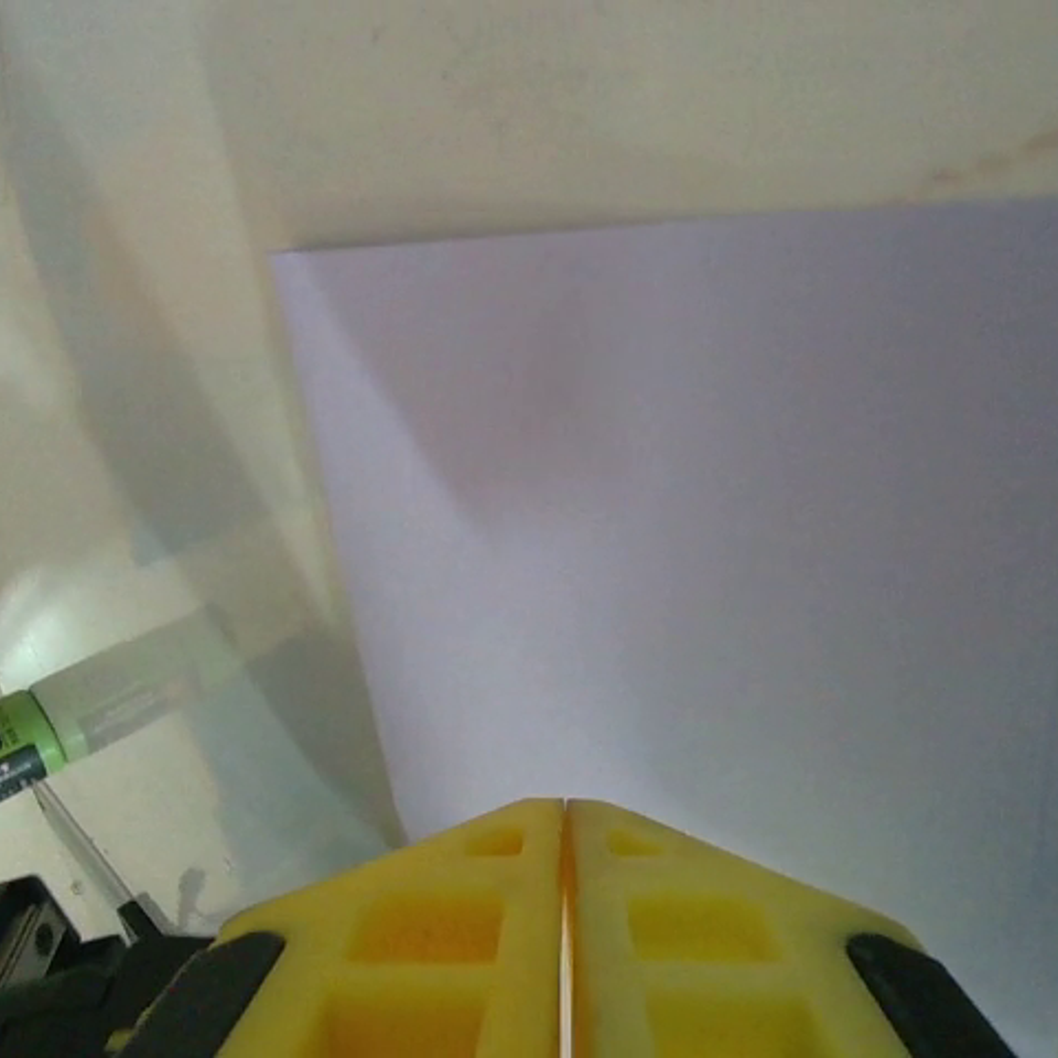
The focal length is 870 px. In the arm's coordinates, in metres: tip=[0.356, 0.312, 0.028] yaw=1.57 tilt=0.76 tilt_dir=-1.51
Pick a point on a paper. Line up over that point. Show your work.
Paper: pixel (717, 523)
Where the gripper would land: (643, 773)
Gap right in the picture ~ 0.007 m
Gap up in the picture ~ 0.037 m
Picture right, in the arm's axes = (cos(yaw), sin(yaw)) = (cos(1.57), sin(1.57)) = (0.001, 1.000)
Picture up, in the arm's axes = (-sin(yaw), cos(yaw)) = (-1.000, 0.001)
Move = gap right * picture right + gap up * picture up = 0.007 * (0.001, 1.000) + 0.037 * (-1.000, 0.001) = (-0.037, 0.007) m
Target = tip + move = (0.356, 0.312) + (-0.037, 0.007) = (0.319, 0.319) m
Distance to move = sqrt((-0.037)**2 + 0.007**2) = 0.038 m
Lined up already (within 0.02 m)? 0.038 >= 0.02, so no
